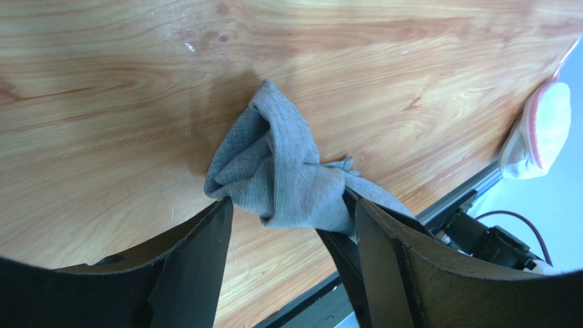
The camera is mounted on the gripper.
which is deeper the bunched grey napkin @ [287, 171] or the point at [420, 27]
the point at [420, 27]

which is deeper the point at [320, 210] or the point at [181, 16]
the point at [320, 210]

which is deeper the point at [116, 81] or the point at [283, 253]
the point at [283, 253]

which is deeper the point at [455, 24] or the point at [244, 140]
the point at [455, 24]

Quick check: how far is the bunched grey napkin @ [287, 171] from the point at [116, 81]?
8.4 cm

